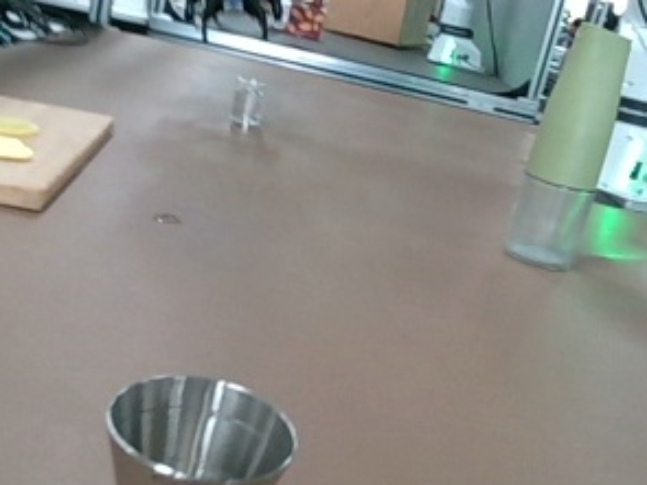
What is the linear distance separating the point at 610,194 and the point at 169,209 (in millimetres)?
769

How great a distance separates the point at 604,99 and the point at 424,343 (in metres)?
0.348

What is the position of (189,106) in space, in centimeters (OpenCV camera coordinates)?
(-19.7, -19.9, 123.3)

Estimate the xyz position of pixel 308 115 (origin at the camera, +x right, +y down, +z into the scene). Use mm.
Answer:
(-26, -208, 1385)

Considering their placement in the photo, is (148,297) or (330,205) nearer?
(148,297)

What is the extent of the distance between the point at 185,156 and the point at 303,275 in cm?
32.7

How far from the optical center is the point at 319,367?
51.9 cm

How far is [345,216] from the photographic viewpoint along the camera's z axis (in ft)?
2.808

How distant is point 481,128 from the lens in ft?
5.597

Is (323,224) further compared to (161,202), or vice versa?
(323,224)

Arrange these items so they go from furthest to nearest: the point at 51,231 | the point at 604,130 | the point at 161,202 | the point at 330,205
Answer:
the point at 330,205 > the point at 604,130 > the point at 161,202 > the point at 51,231

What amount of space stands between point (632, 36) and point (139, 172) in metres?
0.776

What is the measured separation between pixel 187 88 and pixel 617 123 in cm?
67.2

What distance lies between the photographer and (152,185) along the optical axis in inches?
31.64

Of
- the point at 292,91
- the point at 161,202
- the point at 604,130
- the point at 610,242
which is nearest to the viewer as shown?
the point at 161,202

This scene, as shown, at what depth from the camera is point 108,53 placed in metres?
1.577

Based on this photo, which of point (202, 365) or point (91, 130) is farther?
point (91, 130)

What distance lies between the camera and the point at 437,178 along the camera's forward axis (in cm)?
114.1

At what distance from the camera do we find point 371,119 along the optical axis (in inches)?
59.59

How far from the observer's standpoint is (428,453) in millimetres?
452

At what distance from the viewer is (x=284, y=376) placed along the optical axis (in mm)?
495

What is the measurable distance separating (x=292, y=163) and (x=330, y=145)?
15.4 centimetres

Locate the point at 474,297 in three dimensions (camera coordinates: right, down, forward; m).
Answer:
(0.124, 0.045, 0.709)
